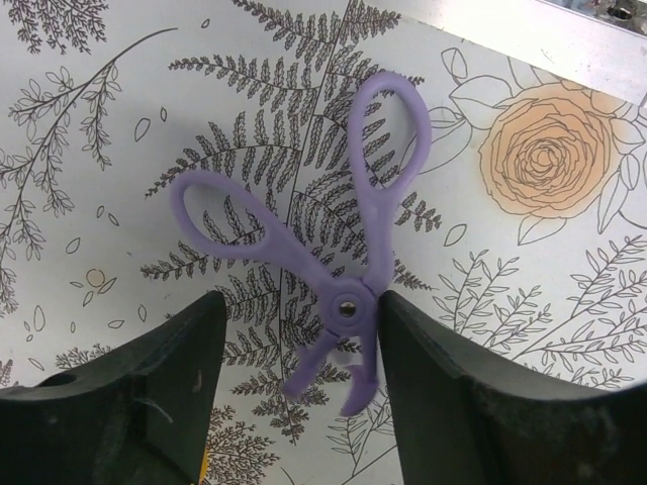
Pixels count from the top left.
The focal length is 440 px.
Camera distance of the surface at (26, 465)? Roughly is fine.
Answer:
0.05 meters from the camera.
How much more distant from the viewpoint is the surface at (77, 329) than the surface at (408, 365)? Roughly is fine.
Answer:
Just about 0.06 meters.
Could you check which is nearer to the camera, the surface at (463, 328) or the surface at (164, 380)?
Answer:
That would be the surface at (164, 380).
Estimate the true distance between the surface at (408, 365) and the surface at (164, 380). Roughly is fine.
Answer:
It comes to 0.06 meters.
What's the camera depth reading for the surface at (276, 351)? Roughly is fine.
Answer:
0.16 meters, roughly.
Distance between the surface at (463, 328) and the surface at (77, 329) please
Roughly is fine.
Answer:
The distance is about 0.14 meters.
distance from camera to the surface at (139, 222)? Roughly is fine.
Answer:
Estimated at 0.15 meters.
